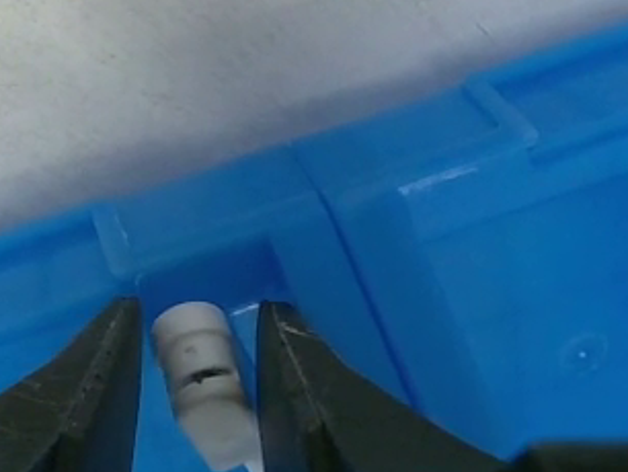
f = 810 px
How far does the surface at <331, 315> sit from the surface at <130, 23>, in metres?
0.083 metres
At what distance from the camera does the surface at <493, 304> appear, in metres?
0.244 metres
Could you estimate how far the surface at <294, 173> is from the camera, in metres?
0.164 metres
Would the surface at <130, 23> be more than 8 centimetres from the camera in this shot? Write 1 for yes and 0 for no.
1
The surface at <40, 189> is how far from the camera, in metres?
0.189 metres
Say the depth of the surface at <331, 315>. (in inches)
5.6 inches
